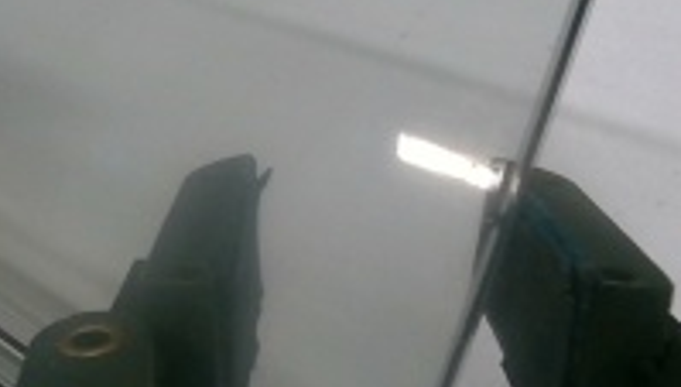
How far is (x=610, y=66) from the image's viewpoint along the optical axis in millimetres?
225

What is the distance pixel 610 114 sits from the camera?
0.695ft

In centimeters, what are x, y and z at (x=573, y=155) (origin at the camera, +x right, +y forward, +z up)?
(6.3, 20.4, 1.0)

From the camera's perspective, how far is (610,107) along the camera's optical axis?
21.4cm

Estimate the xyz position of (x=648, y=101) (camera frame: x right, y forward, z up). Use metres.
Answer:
(0.087, 0.214, 0.026)

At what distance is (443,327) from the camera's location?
0.570 ft

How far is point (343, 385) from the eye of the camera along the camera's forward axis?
169 mm

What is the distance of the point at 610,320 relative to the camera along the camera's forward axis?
0.072m

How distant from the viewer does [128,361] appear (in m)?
0.065

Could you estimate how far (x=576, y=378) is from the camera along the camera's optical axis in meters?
0.073

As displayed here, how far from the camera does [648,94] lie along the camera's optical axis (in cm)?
21.5
